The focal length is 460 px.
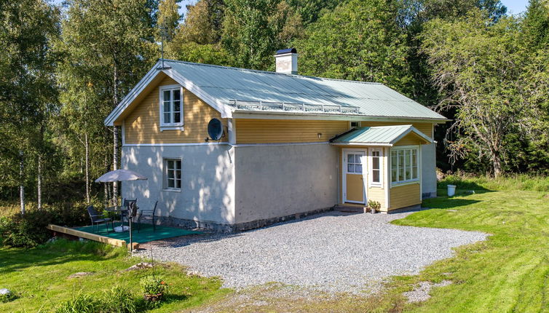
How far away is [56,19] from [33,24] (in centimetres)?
279

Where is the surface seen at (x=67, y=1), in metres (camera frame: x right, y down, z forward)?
(-10.15, -7.62, 22.69)

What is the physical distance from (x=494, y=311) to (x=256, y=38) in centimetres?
3025

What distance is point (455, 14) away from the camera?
120 feet

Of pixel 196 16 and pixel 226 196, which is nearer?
pixel 226 196

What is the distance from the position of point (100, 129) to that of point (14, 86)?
8.31m

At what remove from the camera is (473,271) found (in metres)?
9.30

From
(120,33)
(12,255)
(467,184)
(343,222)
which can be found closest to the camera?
(12,255)

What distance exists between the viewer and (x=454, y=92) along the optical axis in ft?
97.1

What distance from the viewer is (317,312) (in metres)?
7.20

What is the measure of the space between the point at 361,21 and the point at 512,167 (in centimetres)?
1442

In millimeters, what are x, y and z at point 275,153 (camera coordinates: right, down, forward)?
(37, -110, 15562)

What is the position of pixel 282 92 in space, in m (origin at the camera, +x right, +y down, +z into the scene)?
(0.32, -2.45, 17.61)

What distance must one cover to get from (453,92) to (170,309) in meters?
26.4

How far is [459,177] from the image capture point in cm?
2748

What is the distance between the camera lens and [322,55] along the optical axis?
34969 mm

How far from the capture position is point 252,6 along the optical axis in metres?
34.7

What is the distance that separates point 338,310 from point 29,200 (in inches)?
1034

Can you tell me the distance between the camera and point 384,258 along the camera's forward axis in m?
10.6

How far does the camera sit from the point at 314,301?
7.73m

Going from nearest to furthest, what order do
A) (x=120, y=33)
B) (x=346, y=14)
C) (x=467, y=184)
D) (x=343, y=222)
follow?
(x=343, y=222) < (x=120, y=33) < (x=467, y=184) < (x=346, y=14)

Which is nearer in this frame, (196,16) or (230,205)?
(230,205)

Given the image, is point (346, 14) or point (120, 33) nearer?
point (120, 33)
